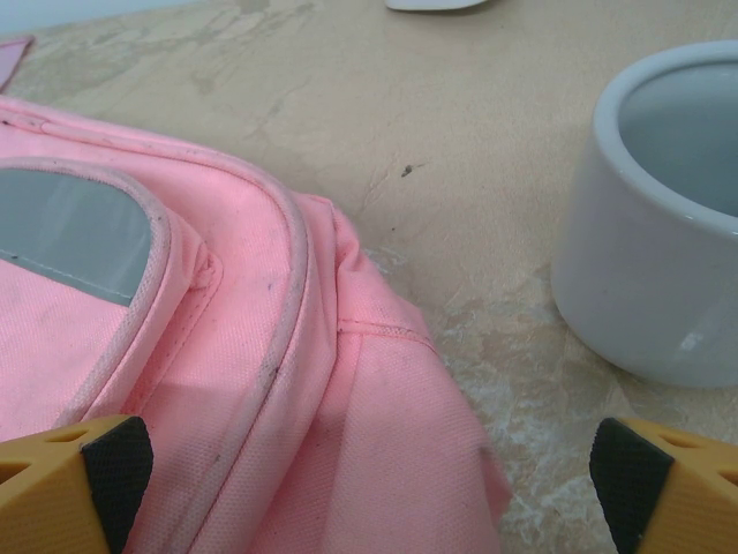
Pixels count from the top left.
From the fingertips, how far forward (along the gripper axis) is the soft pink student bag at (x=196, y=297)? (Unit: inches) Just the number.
1.4
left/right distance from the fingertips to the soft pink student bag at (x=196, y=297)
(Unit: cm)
left by 4.7
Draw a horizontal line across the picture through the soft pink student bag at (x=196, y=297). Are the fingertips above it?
no
